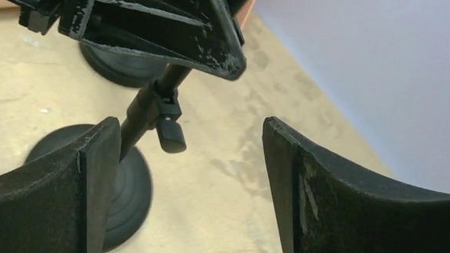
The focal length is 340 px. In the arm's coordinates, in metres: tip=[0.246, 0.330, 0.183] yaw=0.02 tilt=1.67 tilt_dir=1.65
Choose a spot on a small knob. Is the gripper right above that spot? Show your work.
Small knob: pixel (169, 130)
Going straight down, the gripper lands at: (84, 250)
Gap right in the picture ~ 0.002 m
Gap up in the picture ~ 0.019 m
Picture right, in the arm's axes = (cos(yaw), sin(yaw)) = (cos(0.02), sin(0.02)) = (1.000, 0.020)
Picture up, in the arm's axes = (-sin(yaw), cos(yaw)) = (-0.020, 1.000)
Move = gap right * picture right + gap up * picture up = 0.002 * (1.000, 0.020) + 0.019 * (-0.020, 1.000) = (0.002, 0.019) m
New position = tip + move = (0.246, 0.330) + (0.002, 0.019) = (0.248, 0.349) m
Distance to move = sqrt(0.002**2 + 0.019**2) = 0.019 m
Lined up (within 0.02 m)? 0.019 < 0.02, so yes
